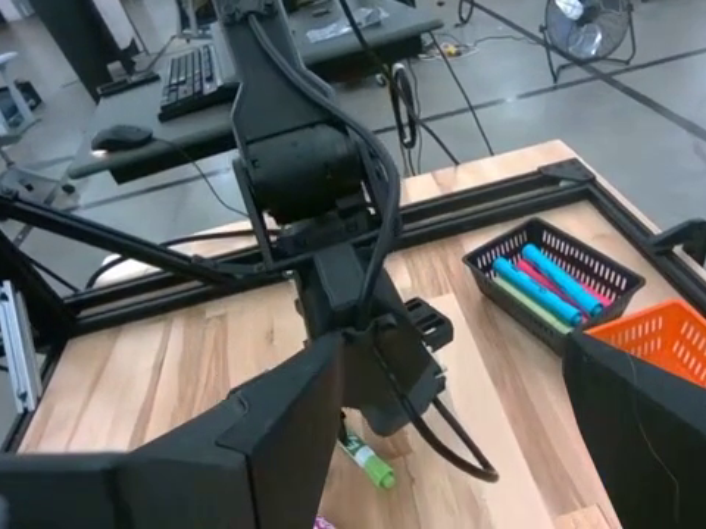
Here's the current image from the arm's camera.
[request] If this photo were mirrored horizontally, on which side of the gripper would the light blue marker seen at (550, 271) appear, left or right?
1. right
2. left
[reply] 2.
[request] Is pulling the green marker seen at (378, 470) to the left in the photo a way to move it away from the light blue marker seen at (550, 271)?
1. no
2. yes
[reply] 2.
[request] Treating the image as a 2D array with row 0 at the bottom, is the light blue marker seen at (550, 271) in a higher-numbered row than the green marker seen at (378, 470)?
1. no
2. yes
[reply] 2.
